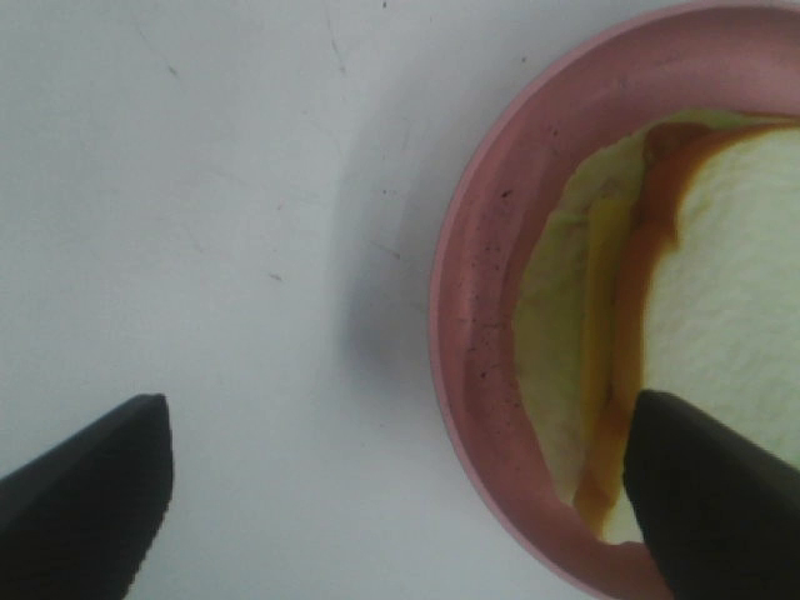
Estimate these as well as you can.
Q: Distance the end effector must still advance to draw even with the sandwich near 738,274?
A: Approx. 70 mm.
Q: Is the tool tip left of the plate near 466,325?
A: Yes.
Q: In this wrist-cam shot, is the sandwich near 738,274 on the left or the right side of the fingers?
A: Going by the photo, right.
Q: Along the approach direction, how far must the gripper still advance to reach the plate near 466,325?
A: Still 102 mm.
